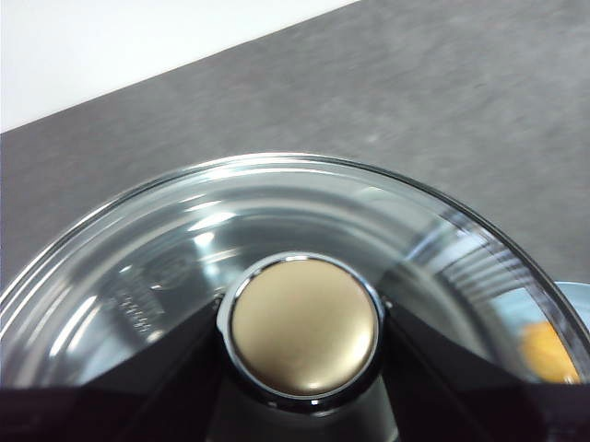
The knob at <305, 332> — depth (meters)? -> 0.097
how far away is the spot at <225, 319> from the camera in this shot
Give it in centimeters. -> 10.2
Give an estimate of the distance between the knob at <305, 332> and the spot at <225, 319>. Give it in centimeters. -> 2.0
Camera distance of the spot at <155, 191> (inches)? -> 7.0
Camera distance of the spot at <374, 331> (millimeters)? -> 100
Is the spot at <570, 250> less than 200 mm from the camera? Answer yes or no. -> no
